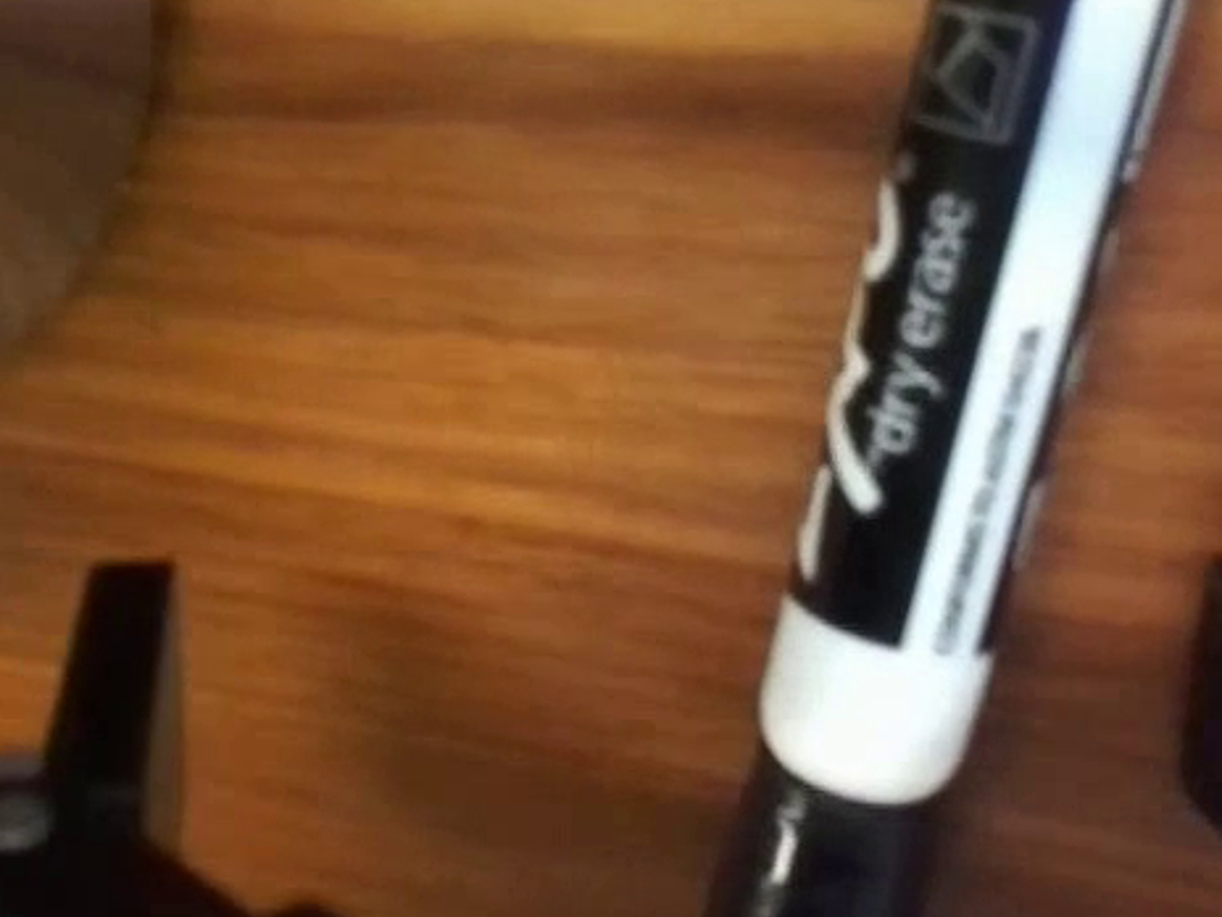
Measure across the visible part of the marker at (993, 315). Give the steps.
True span ~ 1.8 cm
Edges: (860, 282), (1083, 338)
Span in pixels = sqrt((1083 - 860)**2 + (338 - 282)**2) = 230 px
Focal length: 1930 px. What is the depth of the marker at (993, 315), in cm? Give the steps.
Depth = focal length * true span / span in pixels = 1930 * 1.8 / 230 = 15.1 cm
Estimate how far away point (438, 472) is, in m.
0.191
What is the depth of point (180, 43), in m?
0.192
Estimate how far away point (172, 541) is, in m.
0.204
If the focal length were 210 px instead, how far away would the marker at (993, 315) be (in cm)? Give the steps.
Depth = focal length * true span / span in pixels = 210 * 1.8 / 230 = 1.6 cm
